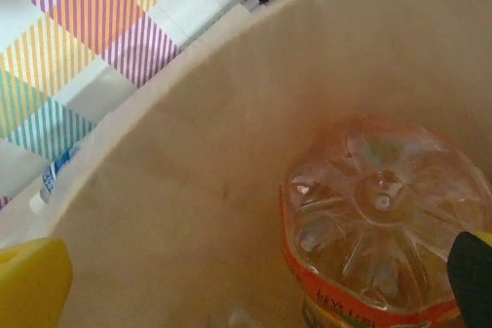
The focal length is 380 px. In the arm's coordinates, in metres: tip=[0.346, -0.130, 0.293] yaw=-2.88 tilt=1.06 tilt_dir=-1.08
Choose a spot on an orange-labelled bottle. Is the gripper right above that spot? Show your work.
Orange-labelled bottle: at (386, 219)
Spot straight below the gripper: (310, 281)
Gap right in the picture: about 0.027 m
Gap up in the picture: about 0.017 m
Picture right, in the arm's axes = (cos(yaw), sin(yaw)) = (cos(-2.88), sin(-2.88)) = (-0.966, -0.259)
Picture up, in the arm's axes = (-sin(yaw), cos(yaw)) = (0.259, -0.966)
Move = gap right * picture right + gap up * picture up = 0.027 * (-0.966, -0.259) + 0.017 * (0.259, -0.966) = (-0.022, -0.023) m
Goal = tip + move = (0.346, -0.130) + (-0.022, -0.023) = (0.324, -0.153) m
Length of the move = sqrt((-0.022)^2 + (-0.023)^2) = 0.032 m
Lined up (within 0.02 m)? 0.032 >= 0.02, so no
